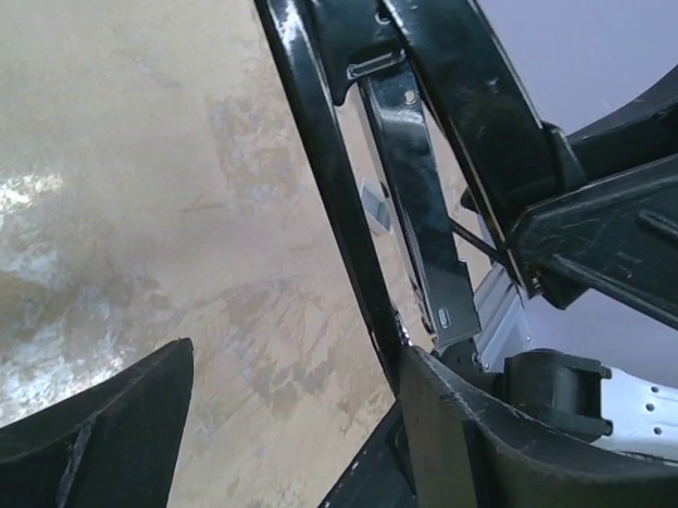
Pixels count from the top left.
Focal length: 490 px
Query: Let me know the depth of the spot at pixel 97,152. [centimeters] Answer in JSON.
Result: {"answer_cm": 26.5}
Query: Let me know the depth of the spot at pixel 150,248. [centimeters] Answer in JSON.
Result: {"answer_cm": 28.1}
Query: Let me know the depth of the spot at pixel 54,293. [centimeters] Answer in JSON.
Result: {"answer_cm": 23.6}
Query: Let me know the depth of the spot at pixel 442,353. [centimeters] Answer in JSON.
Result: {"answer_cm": 52.8}
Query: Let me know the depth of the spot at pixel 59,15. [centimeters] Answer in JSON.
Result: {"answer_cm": 26.0}
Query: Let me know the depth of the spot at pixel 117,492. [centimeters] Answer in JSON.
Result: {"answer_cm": 9.0}
